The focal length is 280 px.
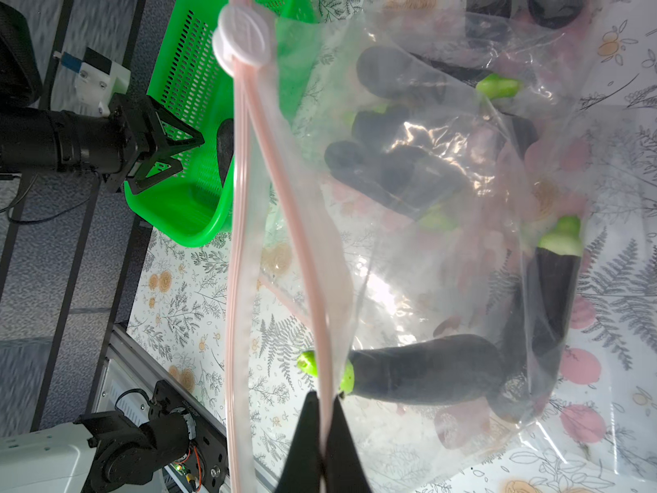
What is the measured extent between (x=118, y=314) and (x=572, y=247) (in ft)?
2.515

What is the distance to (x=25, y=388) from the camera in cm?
49.0

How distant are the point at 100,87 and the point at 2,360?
1.609 ft

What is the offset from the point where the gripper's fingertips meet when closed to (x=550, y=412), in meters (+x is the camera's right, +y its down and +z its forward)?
(0.185, 0.076, 0.138)

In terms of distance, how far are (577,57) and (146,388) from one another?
73.6cm

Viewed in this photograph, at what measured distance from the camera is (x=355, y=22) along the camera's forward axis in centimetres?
36.9

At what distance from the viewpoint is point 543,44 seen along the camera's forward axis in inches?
10.55

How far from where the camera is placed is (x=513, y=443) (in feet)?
0.788

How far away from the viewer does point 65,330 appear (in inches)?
20.43

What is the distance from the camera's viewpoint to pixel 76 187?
0.489m

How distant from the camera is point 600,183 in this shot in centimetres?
23.9

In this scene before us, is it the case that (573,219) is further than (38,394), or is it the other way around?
(38,394)

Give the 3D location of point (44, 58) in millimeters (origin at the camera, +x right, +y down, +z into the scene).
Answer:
(-452, -278, 424)

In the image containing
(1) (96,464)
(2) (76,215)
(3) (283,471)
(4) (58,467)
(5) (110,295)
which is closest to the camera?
(3) (283,471)

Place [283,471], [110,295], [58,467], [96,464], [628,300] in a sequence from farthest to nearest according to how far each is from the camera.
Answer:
1. [110,295]
2. [96,464]
3. [58,467]
4. [628,300]
5. [283,471]

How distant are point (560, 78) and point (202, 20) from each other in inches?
19.19

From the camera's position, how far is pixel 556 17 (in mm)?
252

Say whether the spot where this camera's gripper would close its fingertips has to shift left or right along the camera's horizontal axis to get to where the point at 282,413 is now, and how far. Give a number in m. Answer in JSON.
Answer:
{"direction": "left", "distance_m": 0.057}

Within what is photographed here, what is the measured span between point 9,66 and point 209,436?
450mm

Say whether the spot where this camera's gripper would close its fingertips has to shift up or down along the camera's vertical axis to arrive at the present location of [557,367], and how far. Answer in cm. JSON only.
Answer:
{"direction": "down", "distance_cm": 3.6}

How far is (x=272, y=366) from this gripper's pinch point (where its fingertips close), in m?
0.303

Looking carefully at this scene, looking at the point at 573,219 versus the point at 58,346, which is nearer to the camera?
the point at 573,219

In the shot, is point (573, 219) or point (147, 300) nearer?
point (573, 219)

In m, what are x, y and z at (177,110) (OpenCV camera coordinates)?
(-0.260, -0.217, 0.464)

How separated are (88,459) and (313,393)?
0.381 m

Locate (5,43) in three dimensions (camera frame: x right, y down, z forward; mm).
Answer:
(-268, -156, 219)

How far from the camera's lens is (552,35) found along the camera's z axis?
0.872 ft
